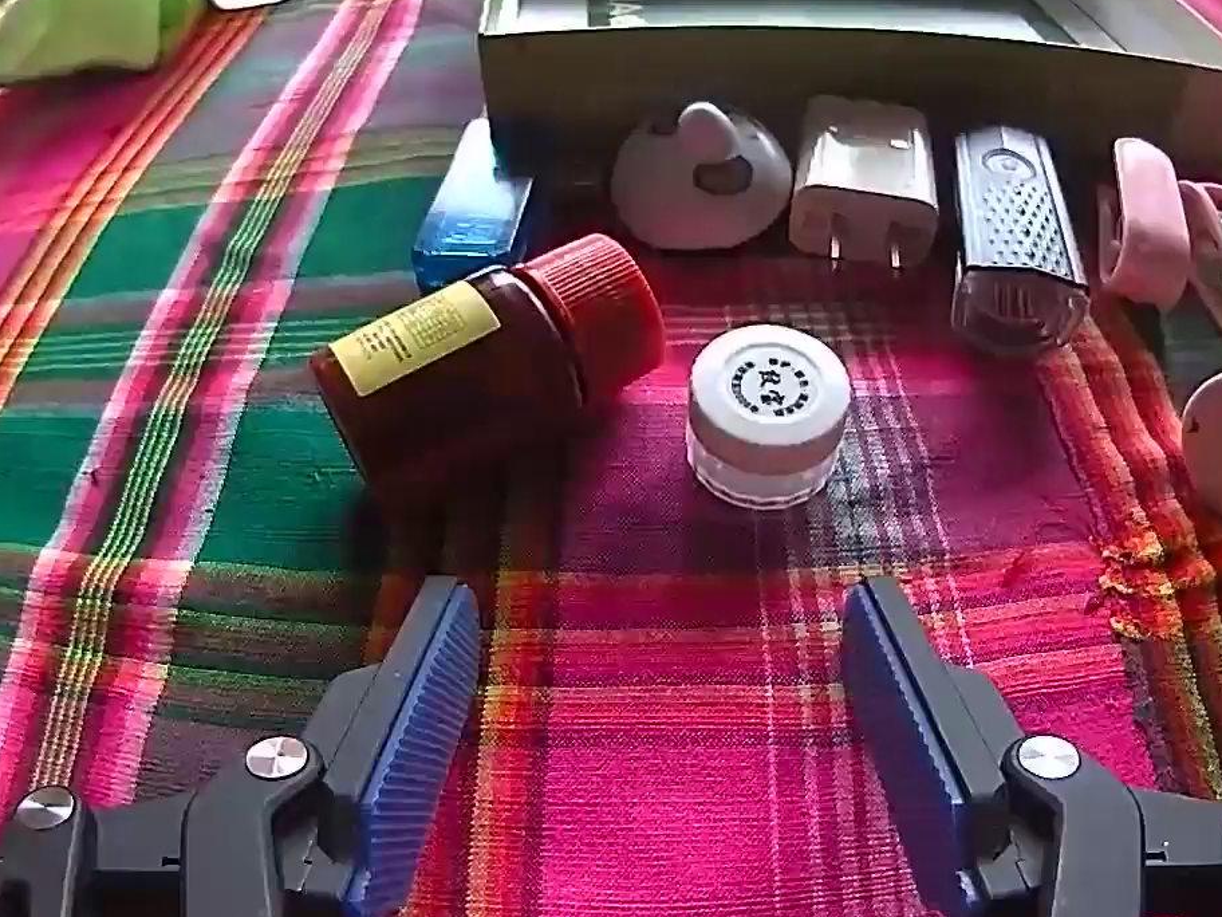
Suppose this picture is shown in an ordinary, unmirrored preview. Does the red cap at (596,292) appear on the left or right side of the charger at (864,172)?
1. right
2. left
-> 2
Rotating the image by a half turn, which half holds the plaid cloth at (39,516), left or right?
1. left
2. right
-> 2
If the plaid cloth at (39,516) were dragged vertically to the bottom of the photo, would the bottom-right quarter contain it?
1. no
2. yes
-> 1
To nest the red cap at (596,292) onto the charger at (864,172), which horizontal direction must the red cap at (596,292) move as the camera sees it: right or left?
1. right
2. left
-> 1
